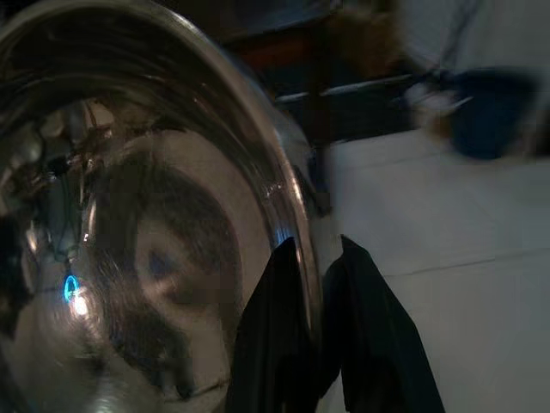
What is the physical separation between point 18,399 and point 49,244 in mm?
78

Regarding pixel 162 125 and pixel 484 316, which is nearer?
pixel 162 125

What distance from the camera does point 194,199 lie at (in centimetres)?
12.6

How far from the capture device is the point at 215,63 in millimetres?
72

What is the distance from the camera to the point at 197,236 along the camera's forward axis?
127 millimetres

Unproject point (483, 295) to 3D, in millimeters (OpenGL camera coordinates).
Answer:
(526, -235, -872)

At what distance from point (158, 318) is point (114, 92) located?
0.287 feet

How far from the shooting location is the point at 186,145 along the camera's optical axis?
0.408ft

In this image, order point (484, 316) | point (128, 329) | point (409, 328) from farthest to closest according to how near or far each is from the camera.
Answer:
point (484, 316), point (128, 329), point (409, 328)

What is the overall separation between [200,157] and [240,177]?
19 millimetres

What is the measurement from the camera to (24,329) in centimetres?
15.5

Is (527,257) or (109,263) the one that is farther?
(527,257)

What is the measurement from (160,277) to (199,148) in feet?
0.177

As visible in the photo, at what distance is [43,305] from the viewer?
0.157m

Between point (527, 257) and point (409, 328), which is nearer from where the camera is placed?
point (409, 328)

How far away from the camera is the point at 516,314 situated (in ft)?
2.752

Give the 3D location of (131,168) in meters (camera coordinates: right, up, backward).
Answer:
(-0.057, 0.014, -0.139)

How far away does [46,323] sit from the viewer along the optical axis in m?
0.156

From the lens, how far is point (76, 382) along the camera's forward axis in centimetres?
14.8

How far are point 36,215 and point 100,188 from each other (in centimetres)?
3.5

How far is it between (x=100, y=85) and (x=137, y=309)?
0.088m

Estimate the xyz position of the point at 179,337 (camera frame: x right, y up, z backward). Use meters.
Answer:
(-0.036, -0.051, -0.131)

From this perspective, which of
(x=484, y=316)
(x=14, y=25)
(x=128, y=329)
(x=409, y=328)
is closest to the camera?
(x=409, y=328)
